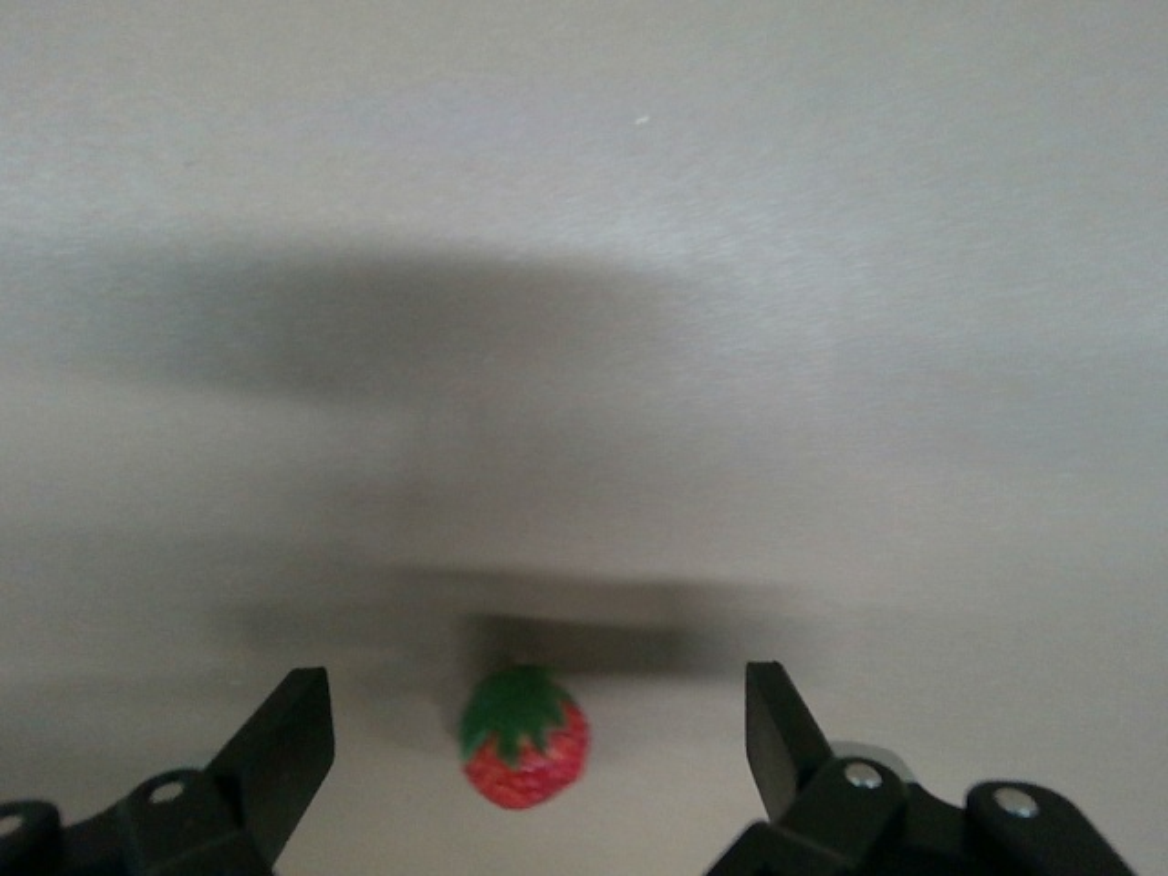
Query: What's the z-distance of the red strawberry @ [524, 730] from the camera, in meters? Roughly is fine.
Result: About 0.17 meters.
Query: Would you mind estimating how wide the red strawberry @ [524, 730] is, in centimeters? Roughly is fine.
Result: About 3 centimeters.
